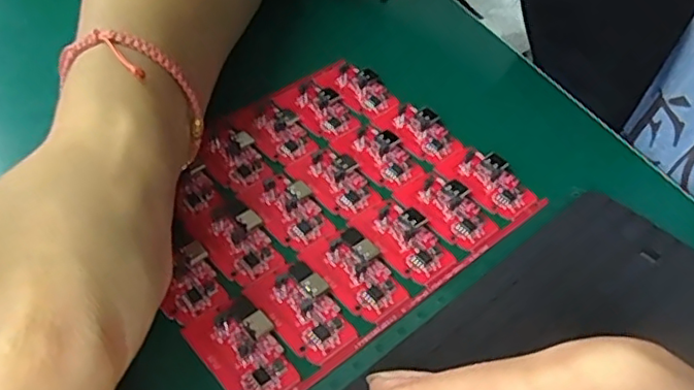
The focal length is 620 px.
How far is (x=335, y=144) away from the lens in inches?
9.72

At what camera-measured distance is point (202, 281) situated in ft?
0.652

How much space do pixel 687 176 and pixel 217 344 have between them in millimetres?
188

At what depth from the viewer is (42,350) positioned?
106mm

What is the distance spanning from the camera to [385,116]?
0.259 meters

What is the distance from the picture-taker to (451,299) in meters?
0.197

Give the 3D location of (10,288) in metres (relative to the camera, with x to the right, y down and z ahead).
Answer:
(-0.063, 0.017, 0.114)

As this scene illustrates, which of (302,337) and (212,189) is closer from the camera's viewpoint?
(302,337)

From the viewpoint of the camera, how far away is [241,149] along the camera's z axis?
24.1 cm

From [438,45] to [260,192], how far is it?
0.154 meters

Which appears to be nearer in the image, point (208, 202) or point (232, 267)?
point (232, 267)

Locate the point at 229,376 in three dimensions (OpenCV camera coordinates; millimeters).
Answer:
(-34, 52, 177)

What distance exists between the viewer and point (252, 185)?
23.0 centimetres

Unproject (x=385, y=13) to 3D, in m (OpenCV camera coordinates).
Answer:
(0.020, -0.095, 0.326)

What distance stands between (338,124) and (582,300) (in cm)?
11.7

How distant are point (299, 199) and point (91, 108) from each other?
0.082m

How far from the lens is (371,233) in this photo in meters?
0.215

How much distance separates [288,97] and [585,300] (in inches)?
5.67

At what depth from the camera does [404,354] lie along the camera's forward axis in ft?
0.592

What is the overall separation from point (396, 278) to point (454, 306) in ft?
0.071

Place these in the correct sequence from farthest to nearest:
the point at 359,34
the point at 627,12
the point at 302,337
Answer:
the point at 359,34 > the point at 627,12 > the point at 302,337

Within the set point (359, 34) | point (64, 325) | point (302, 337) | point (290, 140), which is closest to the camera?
point (64, 325)

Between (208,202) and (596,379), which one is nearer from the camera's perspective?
(596,379)
